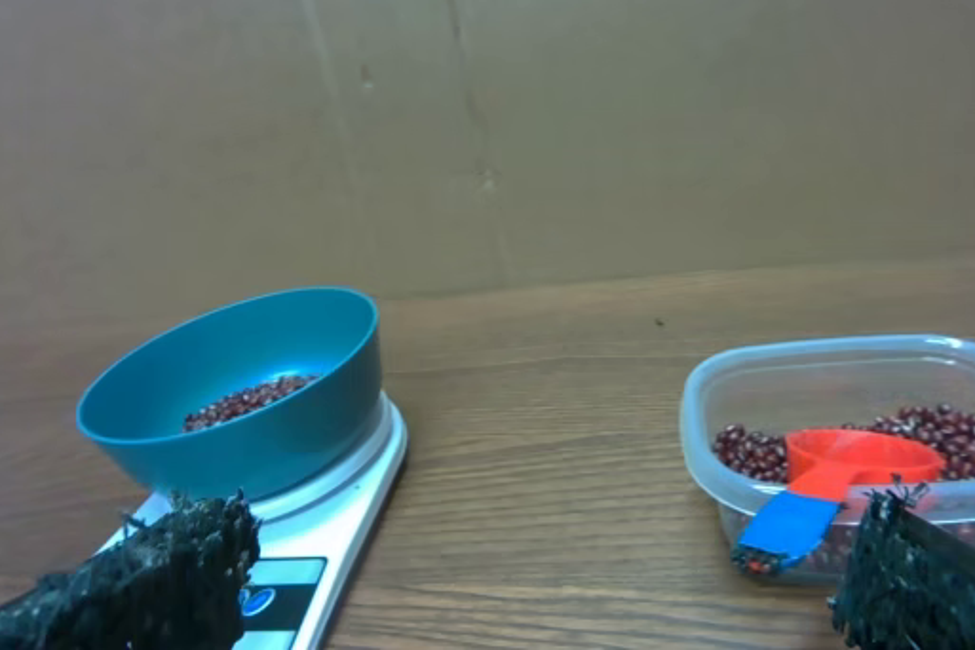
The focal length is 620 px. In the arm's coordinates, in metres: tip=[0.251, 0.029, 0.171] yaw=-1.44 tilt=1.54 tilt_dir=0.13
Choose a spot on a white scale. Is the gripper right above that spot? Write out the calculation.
White scale: at (320, 517)
Where the gripper would land: below the image
Gap right in the image ≈ -0.158 m
Gap up in the image ≈ 0.184 m
Image right, in the arm's axes = (cos(yaw), sin(yaw)) = (cos(-1.44), sin(-1.44)) = (0.130, -0.991)
Image up, in the arm's axes = (-sin(yaw), cos(yaw)) = (0.991, 0.130)
Move = gap right × image right + gap up × image up = -0.158 × (0.130, -0.991) + 0.184 × (0.991, 0.130) = (0.162, 0.180) m
Goal = tip + move = (0.251, 0.029) + (0.162, 0.180) = (0.413, 0.209) m
Distance to move = √(0.162² + 0.180²) = 0.242 m
Lined up (within 0.02 m)? 0.242 ≥ 0.02, so no
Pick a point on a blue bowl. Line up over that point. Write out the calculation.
Blue bowl: at (303, 329)
Where the gripper would land: below the image
Gap right in the image ≈ -0.202 m
Gap up in the image ≈ 0.316 m
Image right, in the arm's axes = (cos(yaw), sin(yaw)) = (cos(-1.44), sin(-1.44)) = (0.130, -0.991)
Image up, in the arm's axes = (-sin(yaw), cos(yaw)) = (0.991, 0.130)
Move = gap right × image right + gap up × image up = -0.202 × (0.130, -0.991) + 0.316 × (0.991, 0.130) = (0.287, 0.241) m
Goal = tip + move = (0.251, 0.029) + (0.287, 0.241) = (0.538, 0.270) m
Distance to move = √(0.287² + 0.241²) = 0.375 m
Lined up to begin with (within 0.02 m)? 0.375 ≥ 0.02, so no
